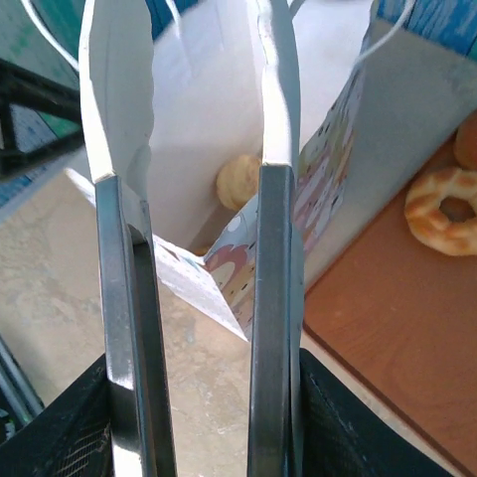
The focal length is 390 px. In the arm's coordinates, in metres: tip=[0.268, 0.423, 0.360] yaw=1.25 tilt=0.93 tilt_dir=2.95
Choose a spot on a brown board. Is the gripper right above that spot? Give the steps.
Brown board: at (398, 339)
Where the gripper would land: (268, 404)
Gap right in the picture ≈ 0.139 m
Gap up in the picture ≈ 0.060 m
Picture right, in the arm's axes = (cos(yaw), sin(yaw)) = (cos(1.25), sin(1.25)) = (0.315, 0.949)
Picture up, in the arm's axes = (-sin(yaw), cos(yaw)) = (-0.949, 0.315)
Move = gap right × picture right + gap up × picture up = 0.139 × (0.315, 0.949) + 0.060 × (-0.949, 0.315) = (-0.013, 0.151) m
New position = tip + move = (0.268, 0.423) + (-0.013, 0.151) = (0.255, 0.574) m
Length of the move = √((-0.013)² + 0.151²) = 0.152 m
Lined up (within 0.02 m)? 0.152 ≥ 0.02, so no
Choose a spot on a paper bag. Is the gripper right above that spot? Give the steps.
Paper bag: at (210, 99)
Where the gripper would land: (268, 404)
Gap right in the picture ≈ -0.023 m
Gap up in the picture ≈ 0.238 m
Picture right, in the arm's axes = (cos(yaw), sin(yaw)) = (cos(1.25), sin(1.25)) = (0.315, 0.949)
Picture up, in the arm's axes = (-sin(yaw), cos(yaw)) = (-0.949, 0.315)
Move = gap right × picture right + gap up × picture up = -0.023 × (0.315, 0.949) + 0.238 × (-0.949, 0.315) = (-0.233, 0.053) m
New position = tip + move = (0.268, 0.423) + (-0.233, 0.053) = (0.035, 0.476) m
Length of the move = √((-0.233)² + 0.053²) = 0.239 m
Lined up (within 0.02 m)? 0.239 ≥ 0.02, so no
